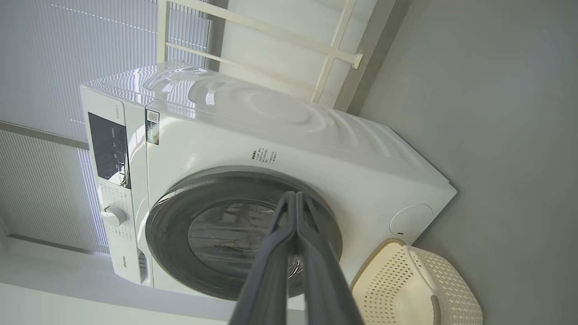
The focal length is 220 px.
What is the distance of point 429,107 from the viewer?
0.664 m

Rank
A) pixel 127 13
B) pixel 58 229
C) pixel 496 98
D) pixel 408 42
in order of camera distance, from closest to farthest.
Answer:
pixel 496 98
pixel 408 42
pixel 127 13
pixel 58 229

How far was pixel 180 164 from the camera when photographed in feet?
1.397

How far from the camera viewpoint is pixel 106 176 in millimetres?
452

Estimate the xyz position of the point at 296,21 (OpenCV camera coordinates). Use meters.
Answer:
(0.039, -0.676, 1.050)

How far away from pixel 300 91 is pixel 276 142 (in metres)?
0.861

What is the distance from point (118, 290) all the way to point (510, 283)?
2.107m

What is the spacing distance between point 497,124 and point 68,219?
2.468 metres

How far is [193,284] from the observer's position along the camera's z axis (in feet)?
1.938

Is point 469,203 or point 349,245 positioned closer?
point 469,203

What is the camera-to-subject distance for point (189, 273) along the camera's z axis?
22.73 inches

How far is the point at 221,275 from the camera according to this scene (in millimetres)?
613

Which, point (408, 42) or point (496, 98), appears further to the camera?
point (408, 42)

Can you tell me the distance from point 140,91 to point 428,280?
2.039 feet

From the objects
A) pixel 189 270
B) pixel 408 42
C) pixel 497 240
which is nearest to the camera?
pixel 497 240

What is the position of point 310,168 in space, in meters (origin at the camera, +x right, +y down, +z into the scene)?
(0.044, 0.011, 0.440)

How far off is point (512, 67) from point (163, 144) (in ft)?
2.347

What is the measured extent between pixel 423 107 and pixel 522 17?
0.298 metres

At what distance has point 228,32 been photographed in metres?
1.043

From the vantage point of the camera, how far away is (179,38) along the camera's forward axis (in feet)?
3.476

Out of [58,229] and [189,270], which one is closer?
[189,270]

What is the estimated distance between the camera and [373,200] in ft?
1.602

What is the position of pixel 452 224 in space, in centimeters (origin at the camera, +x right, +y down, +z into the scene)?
(37.7, 14.2, 49.9)
